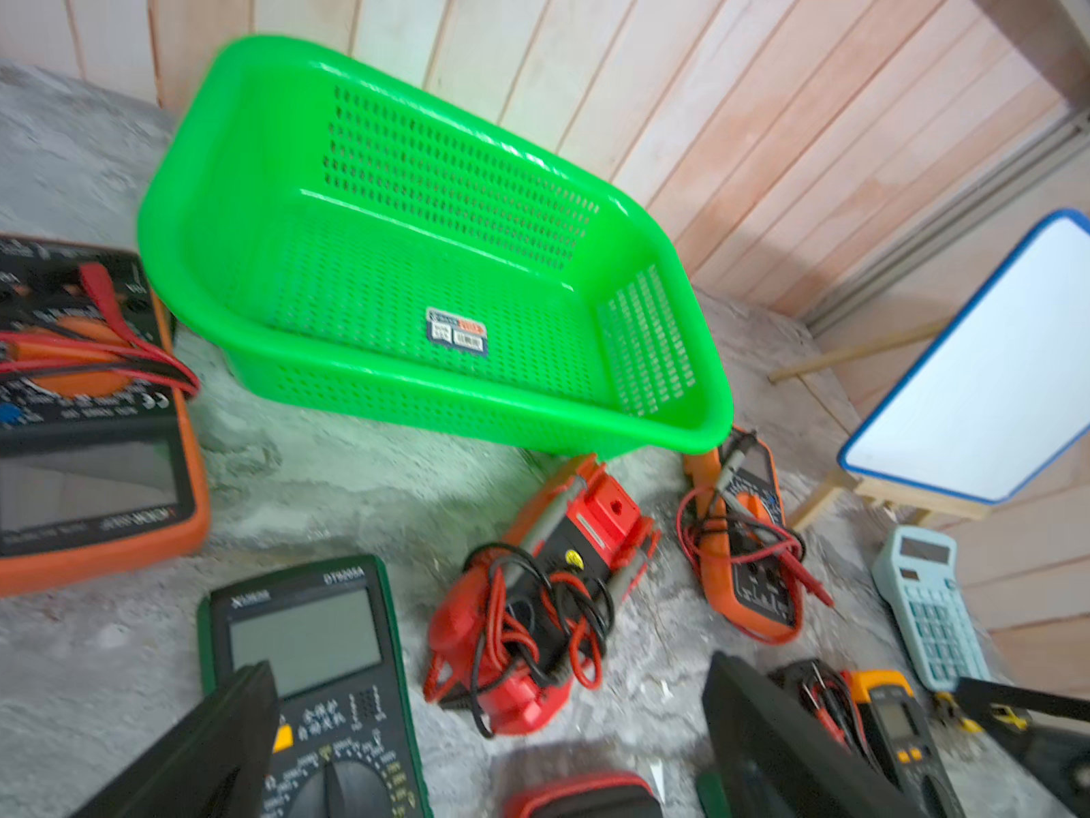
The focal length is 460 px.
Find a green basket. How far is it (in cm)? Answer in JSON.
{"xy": [345, 211], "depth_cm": 39.3}
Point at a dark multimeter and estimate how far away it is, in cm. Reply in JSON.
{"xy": [308, 617], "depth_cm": 21.8}
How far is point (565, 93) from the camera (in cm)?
42.8
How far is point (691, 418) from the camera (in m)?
0.339
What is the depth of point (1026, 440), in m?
0.438
